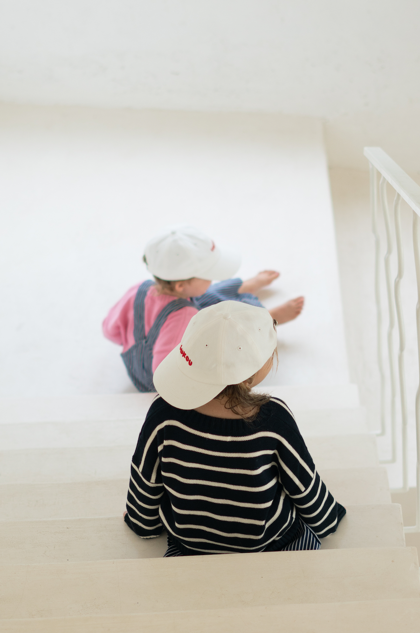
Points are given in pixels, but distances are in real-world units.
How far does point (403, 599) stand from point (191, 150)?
2777 mm

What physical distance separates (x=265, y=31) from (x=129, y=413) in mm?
2066

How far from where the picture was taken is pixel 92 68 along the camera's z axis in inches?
118

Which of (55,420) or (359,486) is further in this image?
(55,420)

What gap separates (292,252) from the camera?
2.91 metres

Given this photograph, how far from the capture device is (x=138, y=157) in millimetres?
3176

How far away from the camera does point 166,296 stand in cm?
199

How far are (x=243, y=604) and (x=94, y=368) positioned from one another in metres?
1.74

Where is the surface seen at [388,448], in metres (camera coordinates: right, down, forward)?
(0.88, 0.65, 2.62)

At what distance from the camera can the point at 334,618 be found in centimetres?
88

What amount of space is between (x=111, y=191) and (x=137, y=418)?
5.58 feet

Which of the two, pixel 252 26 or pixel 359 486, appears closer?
pixel 359 486

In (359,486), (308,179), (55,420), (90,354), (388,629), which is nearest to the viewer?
(388,629)

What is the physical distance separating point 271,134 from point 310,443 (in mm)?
2291

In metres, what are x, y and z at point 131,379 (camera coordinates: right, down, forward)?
(-0.34, 0.27, 2.28)

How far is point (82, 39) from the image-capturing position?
281cm

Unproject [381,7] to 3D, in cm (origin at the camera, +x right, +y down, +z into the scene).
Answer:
(83, -149, 258)

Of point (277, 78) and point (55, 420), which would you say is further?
point (277, 78)

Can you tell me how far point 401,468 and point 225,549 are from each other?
1.85 meters

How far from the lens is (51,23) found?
273 centimetres

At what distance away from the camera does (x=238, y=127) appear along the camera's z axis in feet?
10.8

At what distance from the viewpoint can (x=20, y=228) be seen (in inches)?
115

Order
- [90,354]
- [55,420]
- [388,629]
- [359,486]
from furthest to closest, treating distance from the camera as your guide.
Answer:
[90,354]
[55,420]
[359,486]
[388,629]
